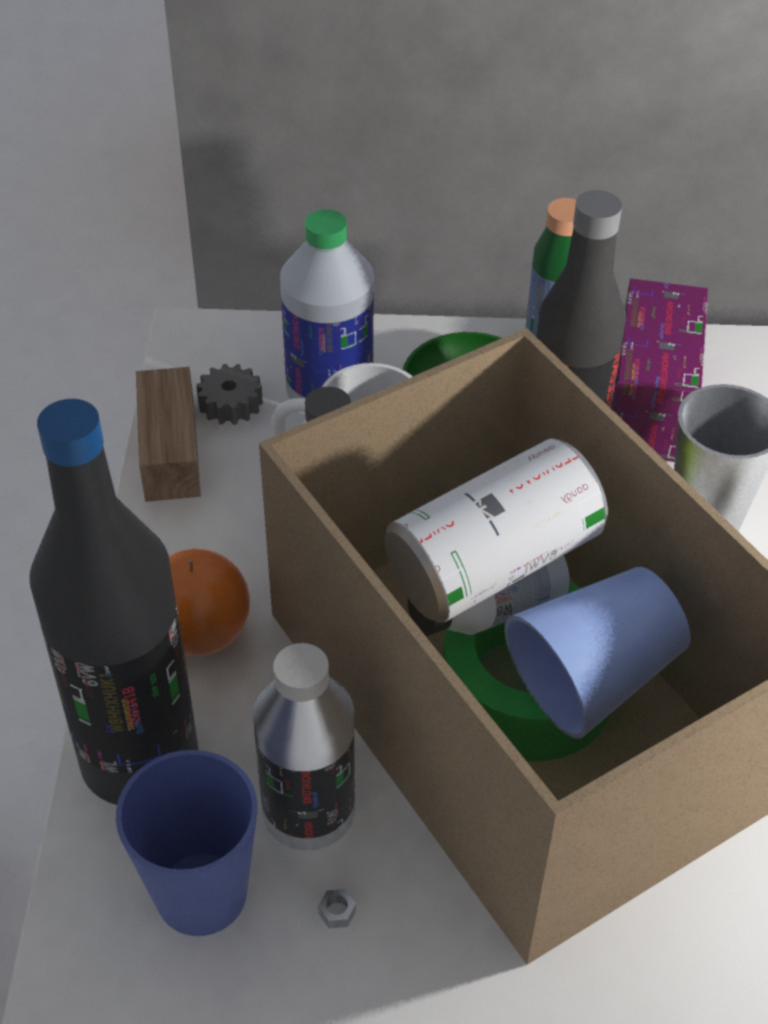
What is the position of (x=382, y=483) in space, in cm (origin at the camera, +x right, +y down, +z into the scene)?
(-0.1, -1.9, 97.1)

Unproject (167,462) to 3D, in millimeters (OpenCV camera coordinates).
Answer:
(-156, -36, 1052)

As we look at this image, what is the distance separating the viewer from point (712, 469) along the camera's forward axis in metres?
0.985

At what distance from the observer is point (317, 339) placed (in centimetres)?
108.1

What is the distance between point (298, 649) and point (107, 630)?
0.104m

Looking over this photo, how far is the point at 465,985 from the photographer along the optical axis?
834mm

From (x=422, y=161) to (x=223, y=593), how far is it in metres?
0.609

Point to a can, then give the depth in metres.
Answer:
(496, 529), 0.838 metres

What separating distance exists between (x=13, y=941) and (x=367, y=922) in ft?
3.699

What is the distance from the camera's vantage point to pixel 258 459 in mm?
1108

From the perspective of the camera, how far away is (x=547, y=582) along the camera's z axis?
0.916 metres

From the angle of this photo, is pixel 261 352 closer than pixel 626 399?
No

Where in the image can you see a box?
(659,359)

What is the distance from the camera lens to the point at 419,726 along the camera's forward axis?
83.7 cm

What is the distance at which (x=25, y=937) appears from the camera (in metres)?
0.850

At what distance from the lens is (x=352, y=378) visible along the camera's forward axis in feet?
3.501

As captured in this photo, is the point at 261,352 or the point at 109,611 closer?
the point at 109,611

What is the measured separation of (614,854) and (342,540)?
0.755ft

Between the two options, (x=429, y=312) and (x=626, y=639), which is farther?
(x=429, y=312)
